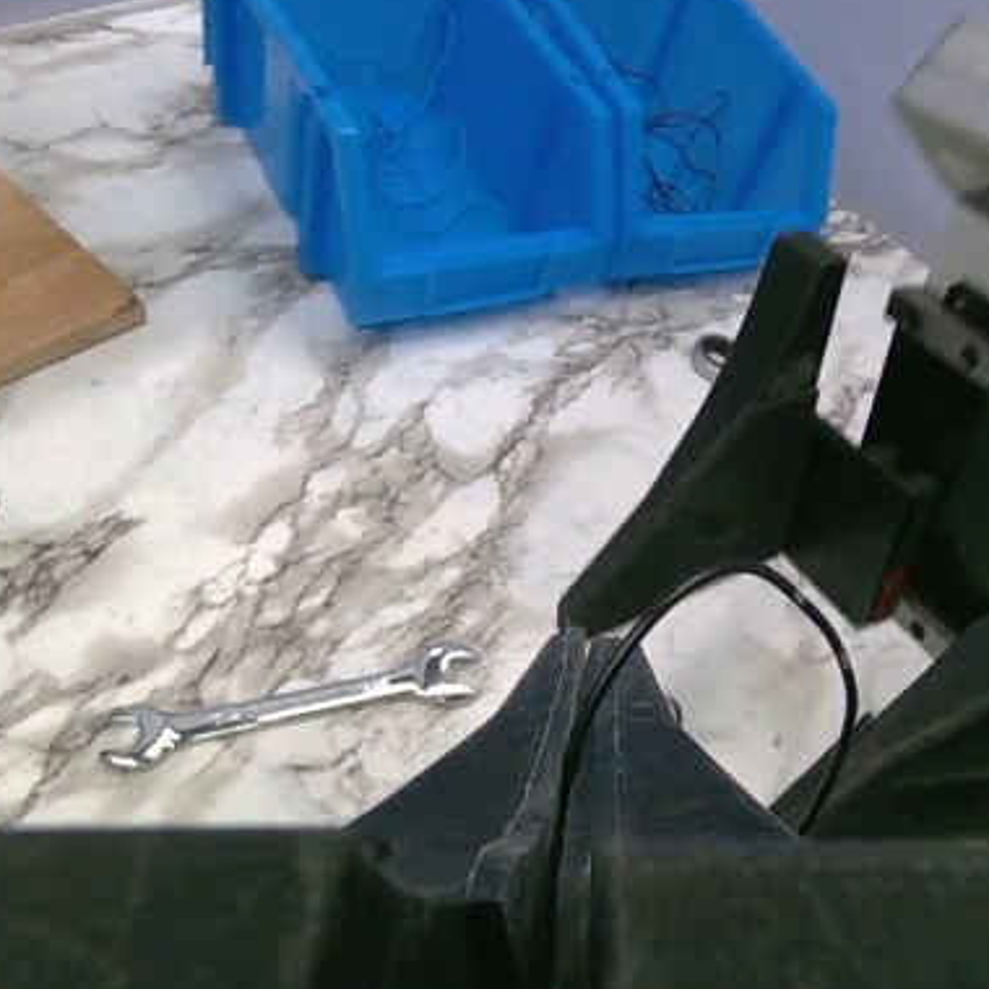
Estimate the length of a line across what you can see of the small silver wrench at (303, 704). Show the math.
True span ≈ 12.2 cm
Opposite edges: (138, 738), (447, 676)
Apparent span = √((447 - 138)² + (738 - 676)²) = 315 px
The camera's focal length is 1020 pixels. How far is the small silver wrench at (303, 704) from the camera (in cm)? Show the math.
Distance from the camera = focal length · true span / apparent span = 1020 · 12.2 / 315 = 39.5 cm
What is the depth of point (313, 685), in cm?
42.3
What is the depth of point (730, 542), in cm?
29.2
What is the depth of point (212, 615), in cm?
42.7
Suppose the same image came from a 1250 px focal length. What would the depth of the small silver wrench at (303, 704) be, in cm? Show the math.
Distance from the camera = focal length · true span / apparent span = 1250 · 12.2 / 315 = 48.4 cm
